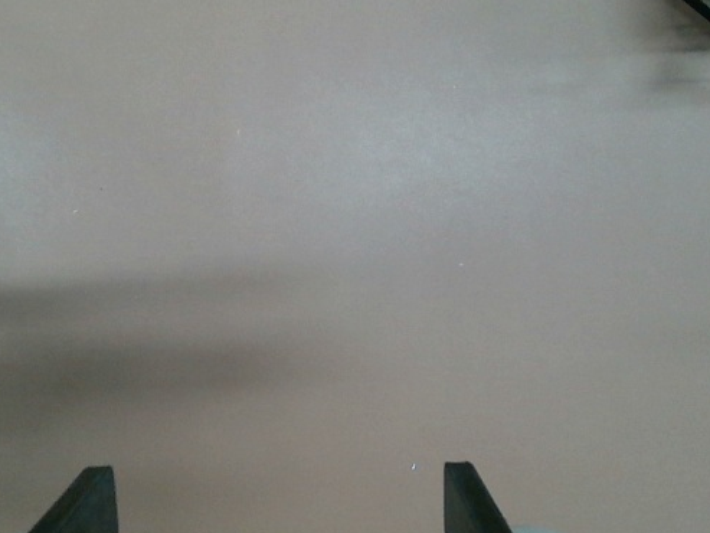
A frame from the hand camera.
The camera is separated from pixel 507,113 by 57.1 centimetres.
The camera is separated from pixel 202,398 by 58.8 centimetres.
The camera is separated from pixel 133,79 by 54.6 centimetres.
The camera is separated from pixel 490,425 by 60.9 centimetres.
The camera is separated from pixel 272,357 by 58.7 centimetres.
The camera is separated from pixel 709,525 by 63.6 centimetres.
